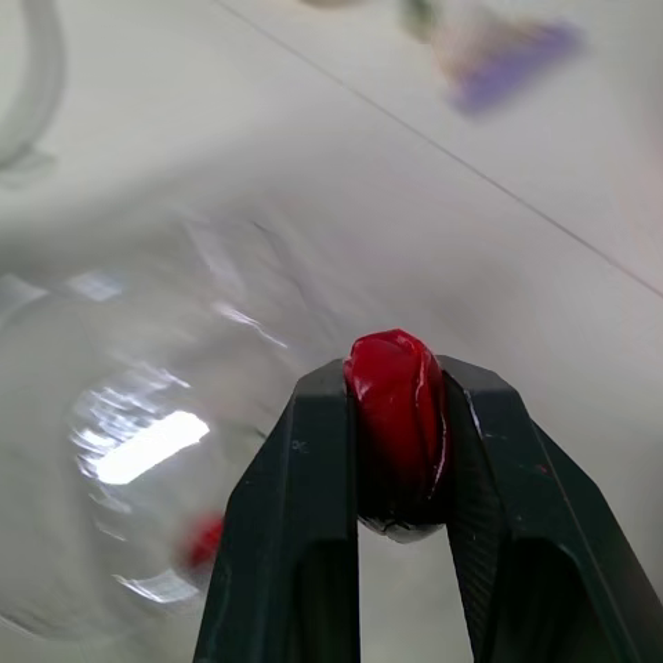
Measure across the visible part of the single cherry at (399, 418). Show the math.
Physical span: about 3.0 cm
Opposite edges: (389, 331), (413, 528)
Span in the image = sqrt((413 - 389)^2 + (528 - 331)^2) = 198 px
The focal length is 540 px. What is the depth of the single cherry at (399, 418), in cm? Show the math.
Depth = focal length * physical span / span in the image = 540 * 3.0 / 198 = 8.2 cm
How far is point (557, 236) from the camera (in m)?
0.305
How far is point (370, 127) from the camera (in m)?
0.368
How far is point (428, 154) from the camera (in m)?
0.348
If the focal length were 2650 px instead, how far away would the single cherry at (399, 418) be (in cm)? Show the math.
Depth = focal length * physical span / span in the image = 2650 * 3.0 / 198 = 40.2 cm
